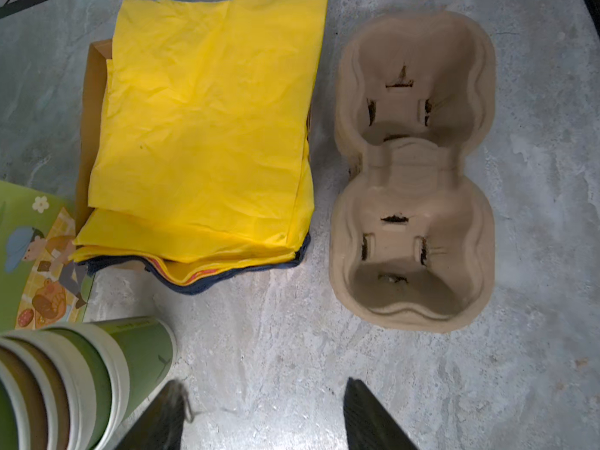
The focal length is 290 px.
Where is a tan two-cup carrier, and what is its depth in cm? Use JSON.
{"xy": [415, 169], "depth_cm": 20.3}
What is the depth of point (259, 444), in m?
0.275
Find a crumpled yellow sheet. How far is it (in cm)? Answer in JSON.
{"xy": [209, 146], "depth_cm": 26.4}
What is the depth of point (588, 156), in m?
0.257
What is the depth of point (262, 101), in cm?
25.4
